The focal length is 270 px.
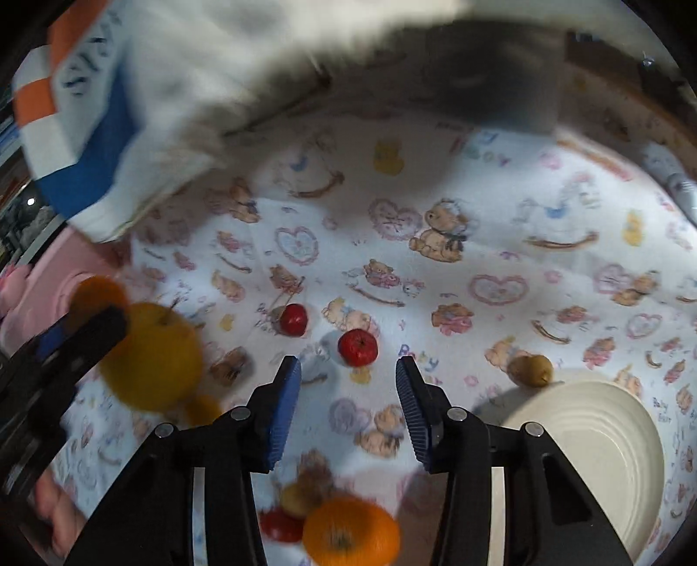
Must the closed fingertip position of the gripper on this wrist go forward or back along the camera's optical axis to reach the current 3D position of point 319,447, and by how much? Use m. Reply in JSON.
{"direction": "forward", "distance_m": 0.022}

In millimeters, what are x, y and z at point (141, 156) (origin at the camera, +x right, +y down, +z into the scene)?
(-118, -78, 103)

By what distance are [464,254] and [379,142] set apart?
0.234ft

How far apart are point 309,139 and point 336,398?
16.1 centimetres

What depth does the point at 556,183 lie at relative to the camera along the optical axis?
83mm

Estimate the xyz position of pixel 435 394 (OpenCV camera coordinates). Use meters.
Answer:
(0.033, 0.038, 0.094)

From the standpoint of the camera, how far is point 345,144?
0.388ft

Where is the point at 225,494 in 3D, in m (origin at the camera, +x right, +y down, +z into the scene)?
(-0.029, 0.047, 0.044)

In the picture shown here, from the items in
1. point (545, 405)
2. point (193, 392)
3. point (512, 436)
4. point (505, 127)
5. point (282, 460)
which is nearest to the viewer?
point (512, 436)

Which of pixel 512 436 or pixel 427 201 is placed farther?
pixel 427 201

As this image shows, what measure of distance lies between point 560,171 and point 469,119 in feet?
0.17

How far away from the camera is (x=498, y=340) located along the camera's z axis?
16.9cm

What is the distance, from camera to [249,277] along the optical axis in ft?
0.75

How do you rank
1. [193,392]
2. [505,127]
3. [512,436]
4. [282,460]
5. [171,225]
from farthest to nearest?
[171,225] → [193,392] → [282,460] → [505,127] → [512,436]

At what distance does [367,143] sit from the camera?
0.373 feet

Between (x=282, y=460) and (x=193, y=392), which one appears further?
(x=193, y=392)

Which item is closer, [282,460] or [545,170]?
[545,170]

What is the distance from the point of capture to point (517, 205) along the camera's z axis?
0.320 feet

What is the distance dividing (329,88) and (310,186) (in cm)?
13.4

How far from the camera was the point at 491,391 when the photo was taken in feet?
0.52

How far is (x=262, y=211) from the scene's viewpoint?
0.546 ft

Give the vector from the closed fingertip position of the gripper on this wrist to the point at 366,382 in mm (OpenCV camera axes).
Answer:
(11, 24, 49)

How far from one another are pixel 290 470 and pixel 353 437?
0.154 feet

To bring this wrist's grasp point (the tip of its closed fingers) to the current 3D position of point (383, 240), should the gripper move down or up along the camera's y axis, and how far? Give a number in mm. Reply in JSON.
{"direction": "up", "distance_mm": 66}

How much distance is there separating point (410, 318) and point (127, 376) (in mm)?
200

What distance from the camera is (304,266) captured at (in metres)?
0.19

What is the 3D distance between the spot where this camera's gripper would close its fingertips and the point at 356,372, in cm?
5.8
